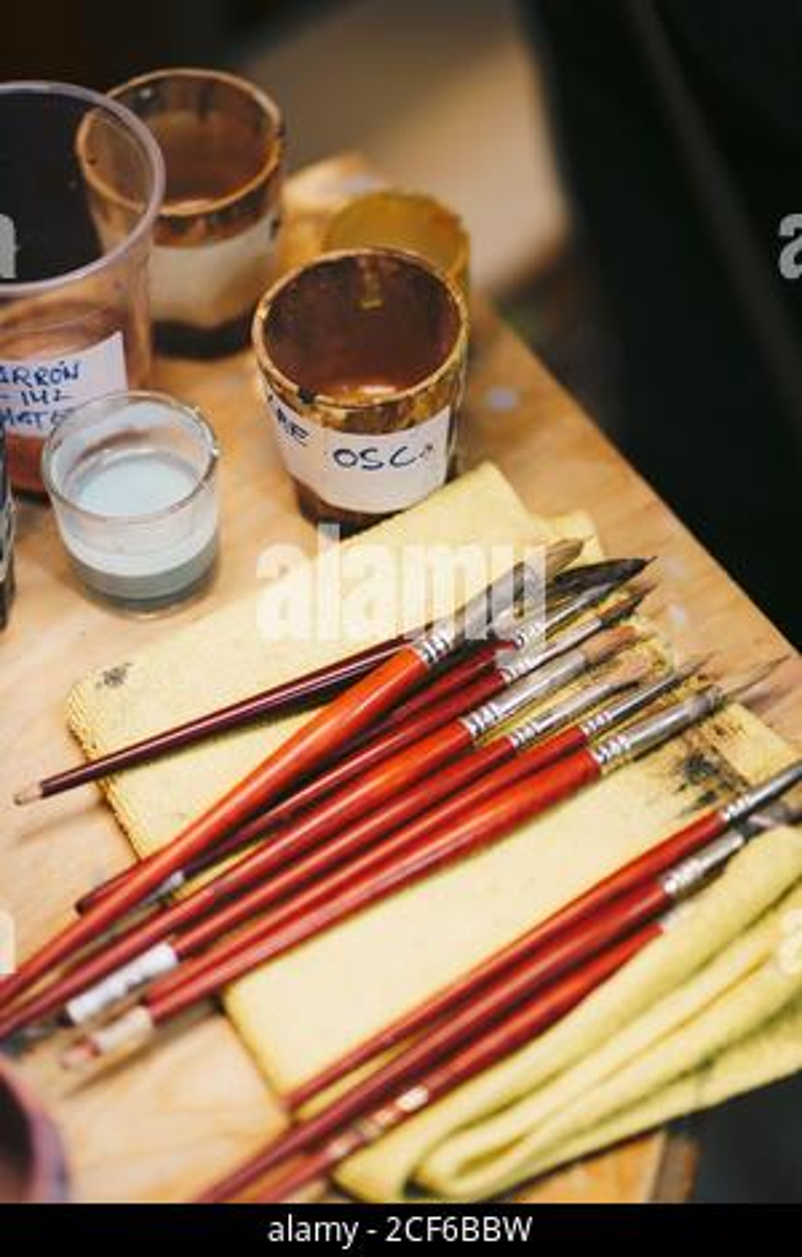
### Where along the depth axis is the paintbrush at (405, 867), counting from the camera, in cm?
approx. 73.7 cm

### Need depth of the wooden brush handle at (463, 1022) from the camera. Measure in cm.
approx. 71.1 cm

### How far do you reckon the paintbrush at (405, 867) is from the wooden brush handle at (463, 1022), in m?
approx. 0.052 m

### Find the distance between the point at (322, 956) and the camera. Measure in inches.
approx. 28.8 in

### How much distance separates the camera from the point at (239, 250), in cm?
approx. 85.8 cm

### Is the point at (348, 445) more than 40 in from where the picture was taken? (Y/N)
N

